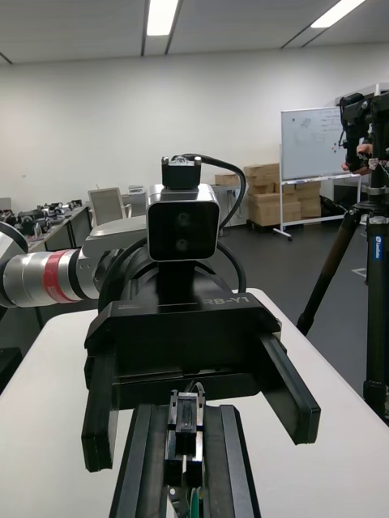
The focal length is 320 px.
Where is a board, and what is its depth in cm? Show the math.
Position in the image: (305, 142)
Endpoints: (308, 109), (314, 177)
Size in the image = sqrt((314 - 308)^2 + (177 - 109)^2) = 68 px
Real size ≈ 86.1 cm
Depth = focal length * real size / size in the image = 320 * 86.1 / 68 = 405.2 cm
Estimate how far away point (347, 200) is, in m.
4.981
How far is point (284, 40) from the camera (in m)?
4.400
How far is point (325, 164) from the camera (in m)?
4.241
